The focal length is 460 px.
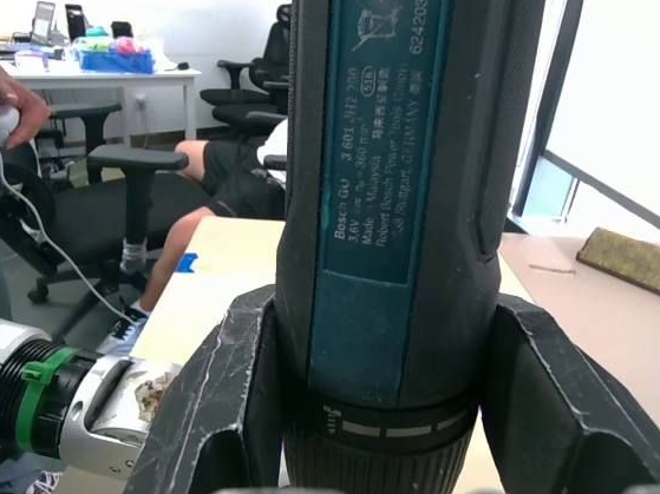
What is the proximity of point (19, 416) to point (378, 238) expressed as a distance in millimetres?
247

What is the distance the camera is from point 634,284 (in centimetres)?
54.9

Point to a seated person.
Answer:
(220, 169)

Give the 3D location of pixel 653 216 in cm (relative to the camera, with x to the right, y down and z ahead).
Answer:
(66.3, -6.3, 92.7)

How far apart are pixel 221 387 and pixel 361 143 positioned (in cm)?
3.7

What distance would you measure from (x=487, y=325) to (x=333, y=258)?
28mm

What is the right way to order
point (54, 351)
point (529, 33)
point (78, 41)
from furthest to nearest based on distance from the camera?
point (78, 41) > point (54, 351) > point (529, 33)

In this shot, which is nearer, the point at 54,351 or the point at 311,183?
the point at 311,183

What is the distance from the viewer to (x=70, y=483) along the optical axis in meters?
0.290

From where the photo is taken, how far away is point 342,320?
0.223ft

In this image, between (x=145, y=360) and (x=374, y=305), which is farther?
(x=145, y=360)

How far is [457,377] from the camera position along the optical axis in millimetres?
73

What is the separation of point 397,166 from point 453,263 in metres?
0.016

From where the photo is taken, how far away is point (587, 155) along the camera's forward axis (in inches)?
48.58

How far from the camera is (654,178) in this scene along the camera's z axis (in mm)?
970

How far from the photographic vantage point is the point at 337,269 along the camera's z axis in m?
0.066

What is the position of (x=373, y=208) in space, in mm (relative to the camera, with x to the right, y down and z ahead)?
(6, -5, 62)

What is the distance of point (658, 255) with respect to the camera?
543mm
